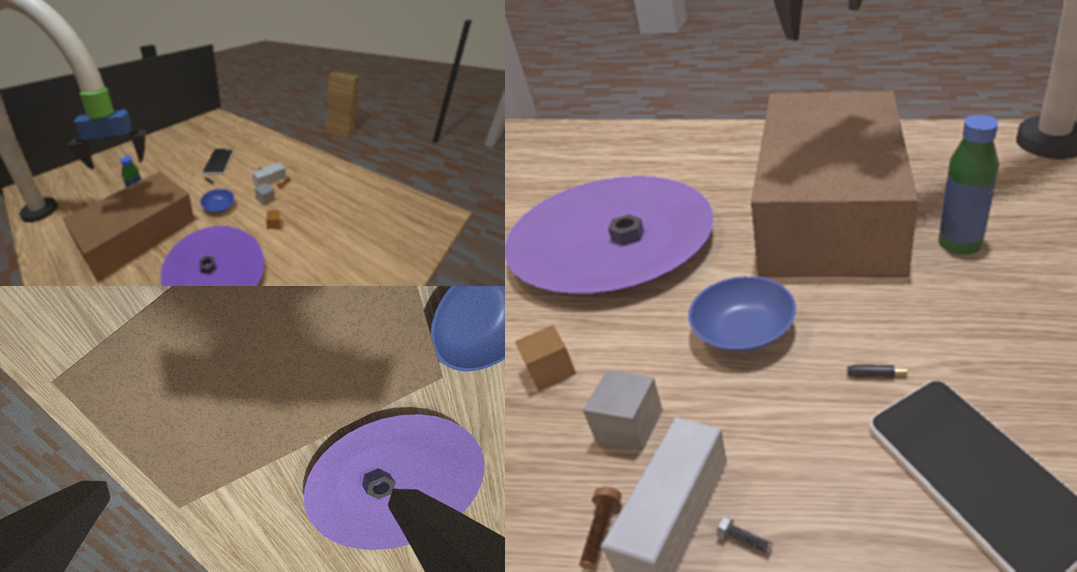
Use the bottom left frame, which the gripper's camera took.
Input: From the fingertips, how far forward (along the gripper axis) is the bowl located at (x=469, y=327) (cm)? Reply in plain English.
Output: In the gripper's forward direction, the gap from the tips to the bowl located at (x=469, y=327) measures 19.6 cm.
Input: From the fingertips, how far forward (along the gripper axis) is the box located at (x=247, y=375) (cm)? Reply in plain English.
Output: In the gripper's forward direction, the gap from the tips to the box located at (x=247, y=375) measures 11.5 cm.
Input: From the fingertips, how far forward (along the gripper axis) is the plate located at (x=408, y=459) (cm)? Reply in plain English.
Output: In the gripper's forward direction, the gap from the tips to the plate located at (x=408, y=459) measures 20.3 cm.
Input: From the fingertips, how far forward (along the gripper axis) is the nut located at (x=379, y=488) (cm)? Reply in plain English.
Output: In the gripper's forward direction, the gap from the tips to the nut located at (x=379, y=488) measures 19.8 cm.
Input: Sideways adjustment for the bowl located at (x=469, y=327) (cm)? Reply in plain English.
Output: The lateral offset of the bowl located at (x=469, y=327) from the gripper fingertips is 21.0 cm right.
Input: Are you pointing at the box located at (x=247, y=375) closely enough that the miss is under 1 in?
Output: Yes.
